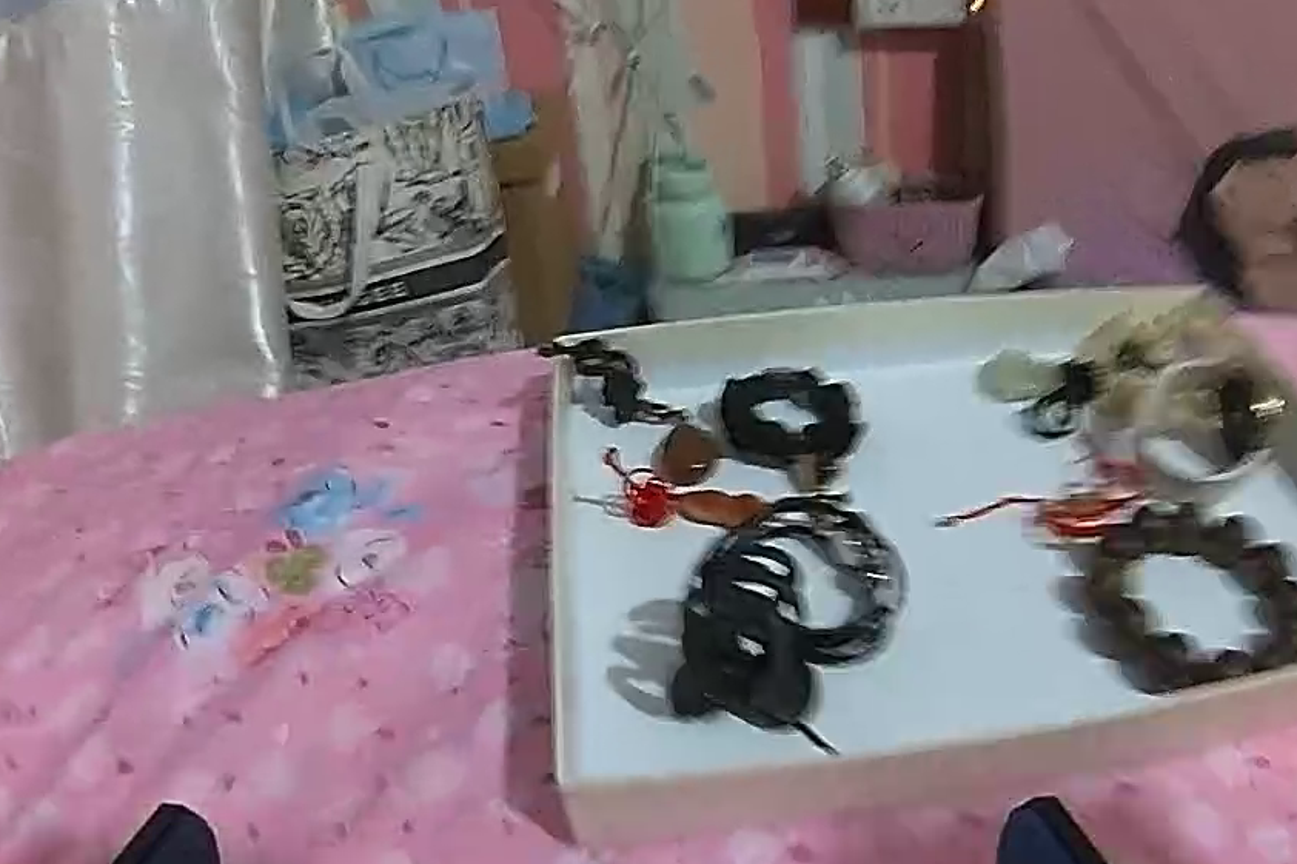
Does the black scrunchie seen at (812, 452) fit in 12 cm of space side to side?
Yes

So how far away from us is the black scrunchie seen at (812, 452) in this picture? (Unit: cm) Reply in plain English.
Roughly 37.7 cm from the viewpoint.

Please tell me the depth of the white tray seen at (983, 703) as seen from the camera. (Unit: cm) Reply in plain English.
Around 28.8 cm.

